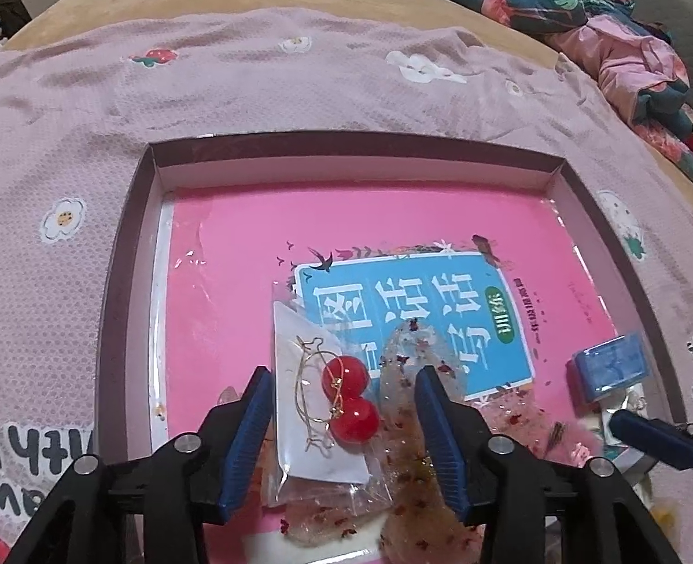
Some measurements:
point column 229, row 559 depth (from camera) (cm): 10.7
point column 353, row 234 behind point column 350, row 387 (depth) (cm): 8.1
range offset point column 570, row 110 behind point column 331, row 379 (cm): 24.2
sensor-to-point column 282, row 331 distance (cm): 12.9
point column 349, row 419 distance to camera (cm): 11.4
